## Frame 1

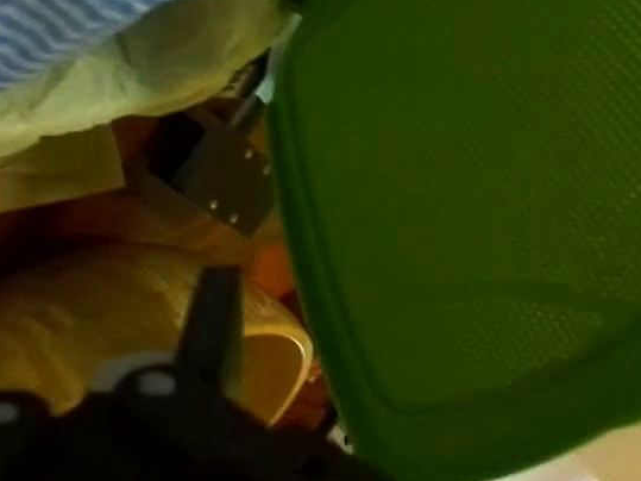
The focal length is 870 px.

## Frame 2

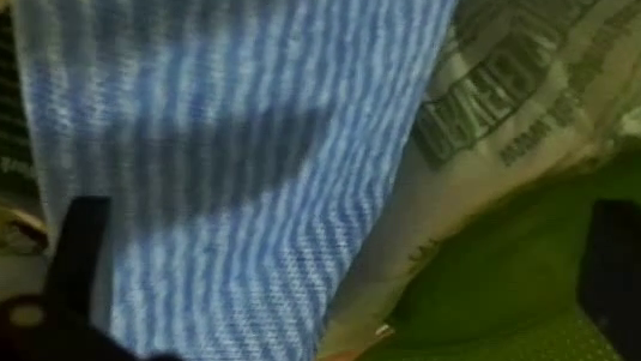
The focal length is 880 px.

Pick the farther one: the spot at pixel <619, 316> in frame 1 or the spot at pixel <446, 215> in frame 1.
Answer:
spot at pixel <446, 215> in frame 1
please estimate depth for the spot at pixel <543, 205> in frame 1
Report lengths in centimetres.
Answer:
27.2
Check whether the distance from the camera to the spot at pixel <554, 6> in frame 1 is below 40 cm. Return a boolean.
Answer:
true
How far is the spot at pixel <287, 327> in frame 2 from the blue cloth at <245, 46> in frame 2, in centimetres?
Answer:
10.3
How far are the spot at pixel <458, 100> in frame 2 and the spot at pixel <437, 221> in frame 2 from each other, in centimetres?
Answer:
3.7
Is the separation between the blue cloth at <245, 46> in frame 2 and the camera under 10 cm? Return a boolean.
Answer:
false
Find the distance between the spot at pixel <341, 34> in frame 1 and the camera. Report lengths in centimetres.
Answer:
33.8
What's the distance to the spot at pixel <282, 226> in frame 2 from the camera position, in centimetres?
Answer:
22.2
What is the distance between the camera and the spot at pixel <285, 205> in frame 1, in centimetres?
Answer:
36.9
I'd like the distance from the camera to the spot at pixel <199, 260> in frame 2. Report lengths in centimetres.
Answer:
20.6
